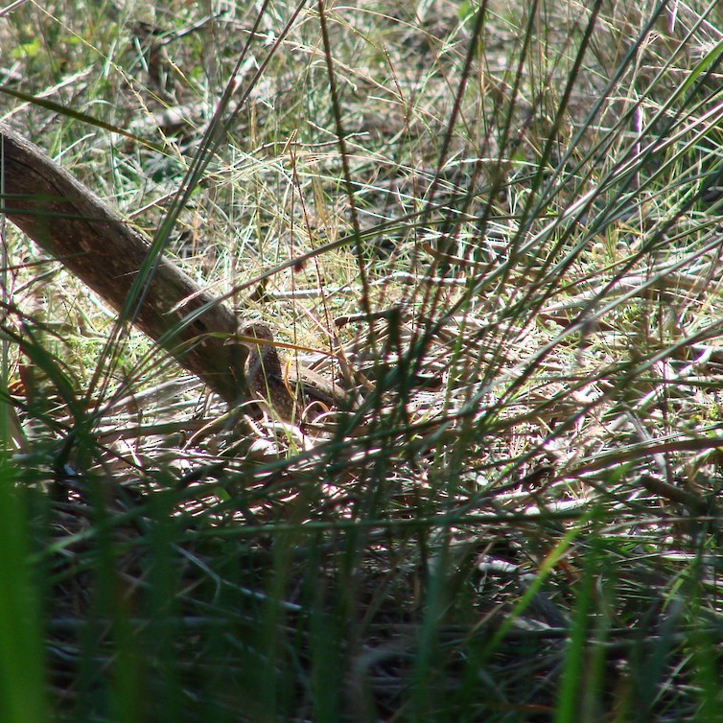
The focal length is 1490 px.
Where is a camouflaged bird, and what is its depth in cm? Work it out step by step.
Position in the image: (283, 377)
Edge pixels: (230, 338), (334, 408)
Span in pixels = √((334 - 230)² + (408 - 338)²) = 125 px
Real span ≈ 16.6 cm
Distance = focal length · real span / span in pixels = 1490 · 16.6 / 125 = 197.9 cm
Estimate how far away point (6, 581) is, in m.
1.00
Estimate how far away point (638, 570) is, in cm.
152.0
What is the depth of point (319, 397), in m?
2.03
